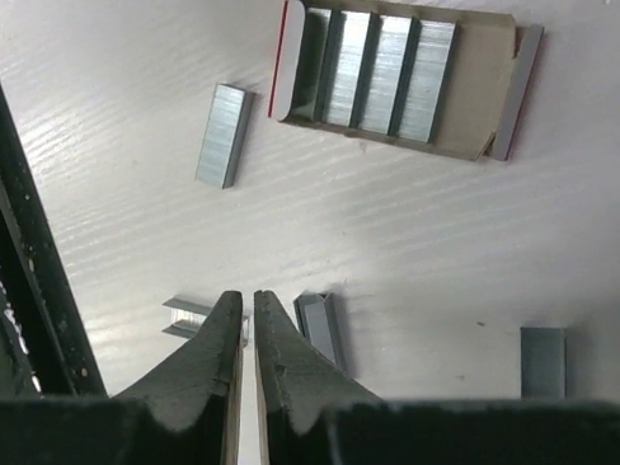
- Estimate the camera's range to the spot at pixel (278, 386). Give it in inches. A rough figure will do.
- 3 in
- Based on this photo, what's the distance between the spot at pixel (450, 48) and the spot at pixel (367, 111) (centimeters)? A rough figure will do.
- 3 cm
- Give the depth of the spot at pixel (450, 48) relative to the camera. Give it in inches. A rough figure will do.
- 7 in
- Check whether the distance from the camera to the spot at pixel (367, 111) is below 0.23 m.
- yep
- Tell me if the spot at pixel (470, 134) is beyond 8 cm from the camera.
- yep
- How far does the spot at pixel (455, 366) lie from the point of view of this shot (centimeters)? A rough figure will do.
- 19 cm
